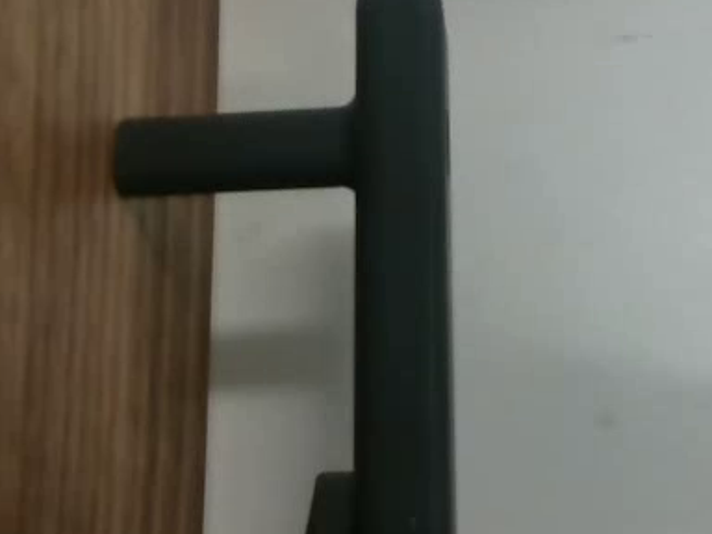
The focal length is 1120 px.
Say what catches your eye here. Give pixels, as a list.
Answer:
- handle (401, 323)

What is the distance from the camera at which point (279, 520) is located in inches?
9.44

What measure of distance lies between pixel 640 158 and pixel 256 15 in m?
0.10

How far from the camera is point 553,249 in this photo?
245mm

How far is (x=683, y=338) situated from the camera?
23.5cm

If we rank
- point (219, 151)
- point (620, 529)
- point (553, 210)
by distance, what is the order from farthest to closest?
point (553, 210) → point (620, 529) → point (219, 151)

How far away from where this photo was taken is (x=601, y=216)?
9.65 inches

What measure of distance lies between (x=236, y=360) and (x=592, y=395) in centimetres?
7.9

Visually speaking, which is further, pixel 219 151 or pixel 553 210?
pixel 553 210

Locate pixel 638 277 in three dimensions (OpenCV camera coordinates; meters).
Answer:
(0.061, 0.002, 0.240)

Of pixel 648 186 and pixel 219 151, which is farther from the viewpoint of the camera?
pixel 648 186

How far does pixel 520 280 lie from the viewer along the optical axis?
245 millimetres

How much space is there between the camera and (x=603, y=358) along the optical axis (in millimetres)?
237

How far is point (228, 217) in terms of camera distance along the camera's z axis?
26.2 centimetres

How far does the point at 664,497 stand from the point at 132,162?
0.412ft

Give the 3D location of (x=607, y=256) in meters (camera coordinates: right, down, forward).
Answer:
(0.055, -0.002, 0.242)

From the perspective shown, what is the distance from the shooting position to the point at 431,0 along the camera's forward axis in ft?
0.55

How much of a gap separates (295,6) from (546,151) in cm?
7.1
